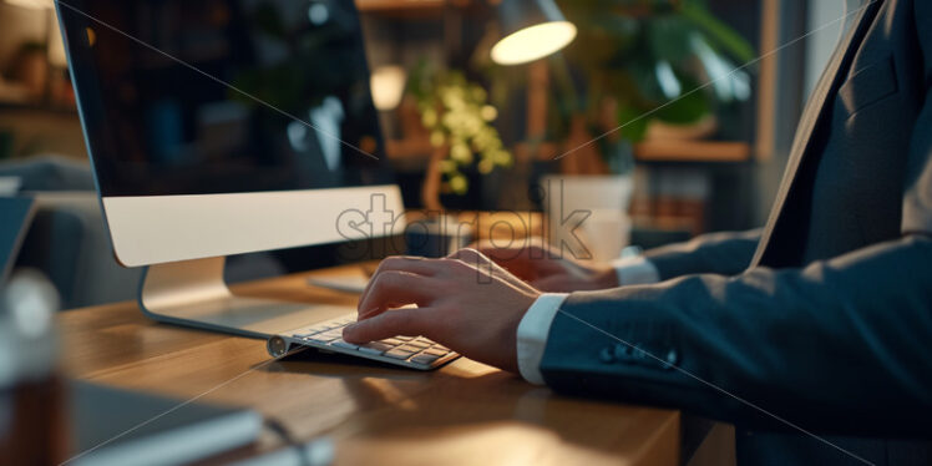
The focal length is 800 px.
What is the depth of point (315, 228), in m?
0.960
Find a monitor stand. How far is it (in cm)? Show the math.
Location: (219, 304)
Endpoints: (140, 287), (354, 312)
Apparent size = √((354 − 140)² + (312 − 287)²) = 215 px
Real size ≈ 23.2 cm
Depth = focal length × real size ÷ apparent size = 800 × 23.2 ÷ 215 = 86.3 cm
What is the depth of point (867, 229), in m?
0.662
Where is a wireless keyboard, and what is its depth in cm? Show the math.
Location: (371, 349)
Endpoints: (272, 337), (459, 356)
Apparent size = √((459 − 272)² + (356 − 337)²) = 188 px
Real size ≈ 15.7 cm
Depth = focal length × real size ÷ apparent size = 800 × 15.7 ÷ 188 = 66.8 cm
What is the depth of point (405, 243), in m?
1.260
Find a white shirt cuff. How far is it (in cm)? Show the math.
Location: (536, 334)
Endpoints: (525, 379), (548, 293)
Apparent size = √((548 − 525)² + (379 − 293)²) = 89 px
Real size ≈ 6.7 cm
Depth = focal length × real size ÷ apparent size = 800 × 6.7 ÷ 89 = 60.2 cm
